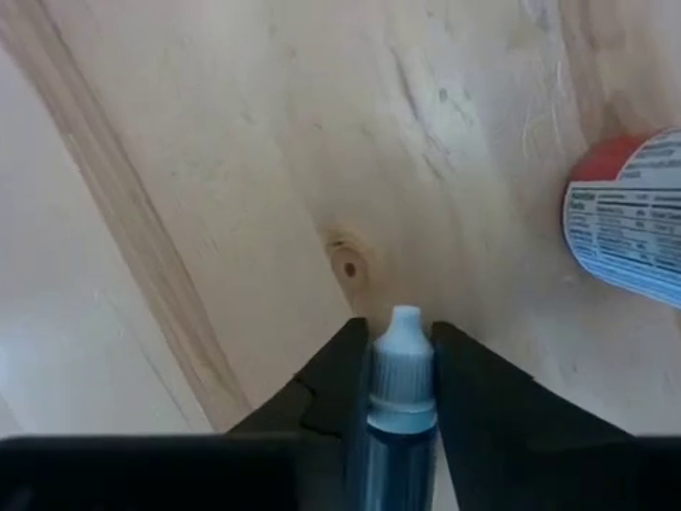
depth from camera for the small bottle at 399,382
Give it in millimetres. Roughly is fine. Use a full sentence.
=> Relative to the camera, the small bottle at 399,382 sits at a depth of 92 millimetres.
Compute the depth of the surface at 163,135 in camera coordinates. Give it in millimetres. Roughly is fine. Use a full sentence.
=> The surface at 163,135 is at a depth of 102 millimetres.
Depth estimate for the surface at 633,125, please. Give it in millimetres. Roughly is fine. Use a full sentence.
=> The range from the camera to the surface at 633,125 is 98 millimetres.
